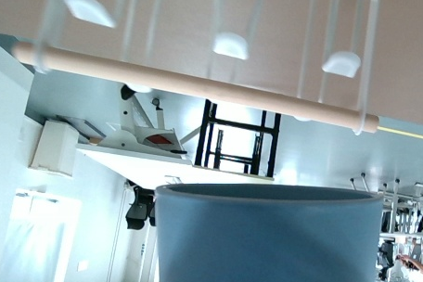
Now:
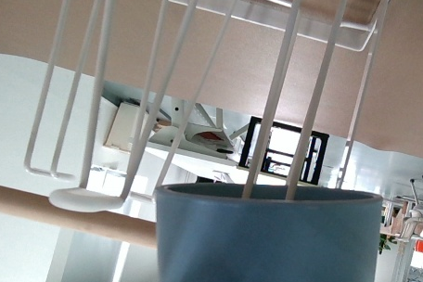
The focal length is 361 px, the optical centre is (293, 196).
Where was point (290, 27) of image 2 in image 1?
out of view
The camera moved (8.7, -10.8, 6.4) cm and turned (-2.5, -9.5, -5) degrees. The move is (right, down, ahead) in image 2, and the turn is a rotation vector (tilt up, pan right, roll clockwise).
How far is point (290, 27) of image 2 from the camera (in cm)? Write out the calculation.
In image 1: out of view, so can't triangulate
Estimated depth ~ 16.1 cm
